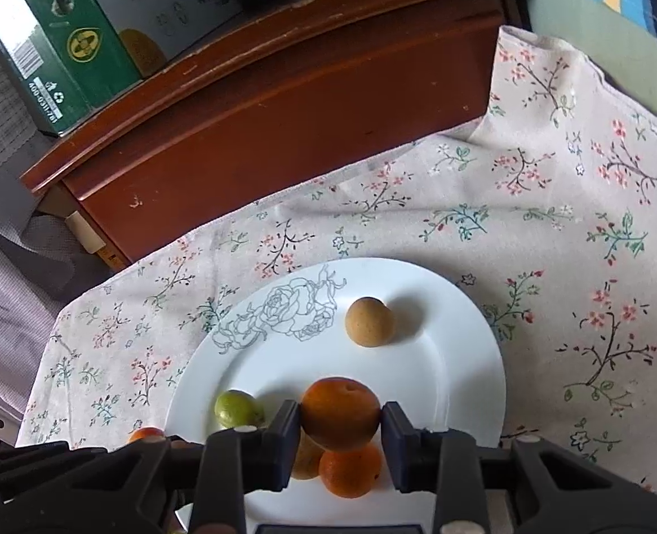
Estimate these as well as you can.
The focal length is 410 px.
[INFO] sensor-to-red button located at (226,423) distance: Not in the image
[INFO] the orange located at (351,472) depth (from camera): 0.166 m
